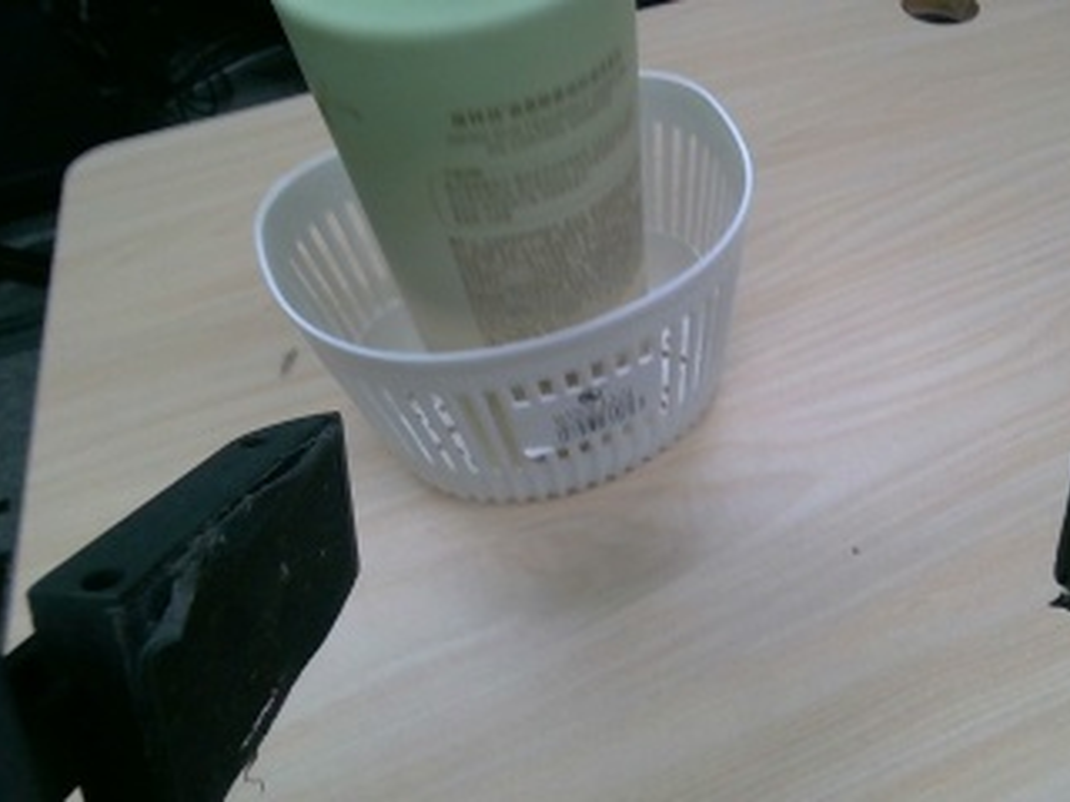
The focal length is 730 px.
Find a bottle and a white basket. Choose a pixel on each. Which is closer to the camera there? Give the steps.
Bottle: pixel (473, 91), depth ≈ 14.3 cm
White basket: pixel (516, 422), depth ≈ 22.8 cm
Depths: 14.3 < 22.8
Answer: bottle
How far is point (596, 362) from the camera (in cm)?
21.2
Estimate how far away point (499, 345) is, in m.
0.208
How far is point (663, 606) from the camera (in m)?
0.257
